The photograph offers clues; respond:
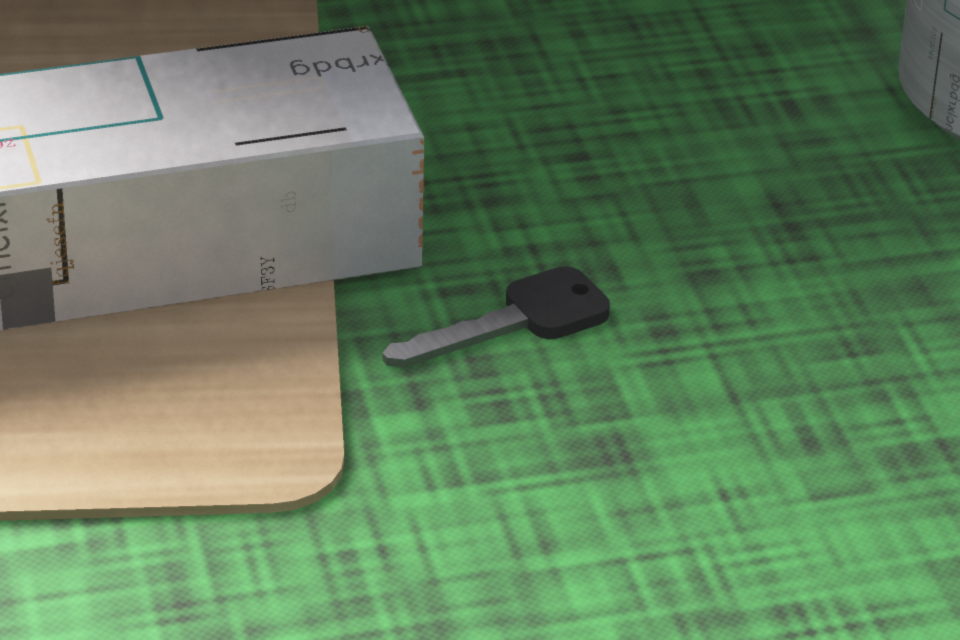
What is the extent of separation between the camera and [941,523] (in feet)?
1.97

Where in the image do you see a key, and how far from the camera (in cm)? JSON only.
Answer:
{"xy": [528, 306], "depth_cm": 64.9}

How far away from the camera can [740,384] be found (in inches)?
24.95

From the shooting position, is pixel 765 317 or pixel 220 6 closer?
pixel 765 317

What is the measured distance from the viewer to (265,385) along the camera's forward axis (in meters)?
0.62

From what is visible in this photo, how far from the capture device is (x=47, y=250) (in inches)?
24.74

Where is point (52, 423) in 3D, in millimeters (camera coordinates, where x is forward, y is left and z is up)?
(613, 88, -21)

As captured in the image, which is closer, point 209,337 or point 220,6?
point 209,337

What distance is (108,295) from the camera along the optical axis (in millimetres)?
640

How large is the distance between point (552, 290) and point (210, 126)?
0.08m

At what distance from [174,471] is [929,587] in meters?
0.15

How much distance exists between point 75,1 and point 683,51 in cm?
15.3

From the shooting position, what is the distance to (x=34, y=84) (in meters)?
0.65

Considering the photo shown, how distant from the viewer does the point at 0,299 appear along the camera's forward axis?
2.075ft

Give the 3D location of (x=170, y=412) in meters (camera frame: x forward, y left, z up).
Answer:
(0.617, 0.064, -0.019)

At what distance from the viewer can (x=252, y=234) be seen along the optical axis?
0.64m

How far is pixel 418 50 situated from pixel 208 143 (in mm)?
116

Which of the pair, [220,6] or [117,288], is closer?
[117,288]
